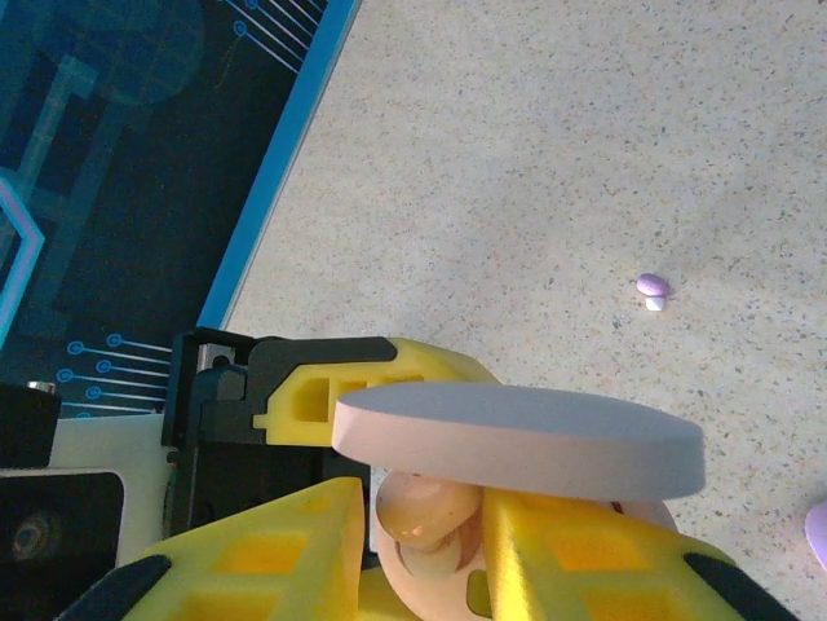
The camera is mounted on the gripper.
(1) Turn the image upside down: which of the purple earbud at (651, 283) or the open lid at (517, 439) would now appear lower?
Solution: the purple earbud
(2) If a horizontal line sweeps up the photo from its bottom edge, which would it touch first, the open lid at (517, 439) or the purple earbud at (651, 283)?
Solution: the open lid
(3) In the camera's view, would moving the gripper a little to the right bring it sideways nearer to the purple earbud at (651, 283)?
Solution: yes
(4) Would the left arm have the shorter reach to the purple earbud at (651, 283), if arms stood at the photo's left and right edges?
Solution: no
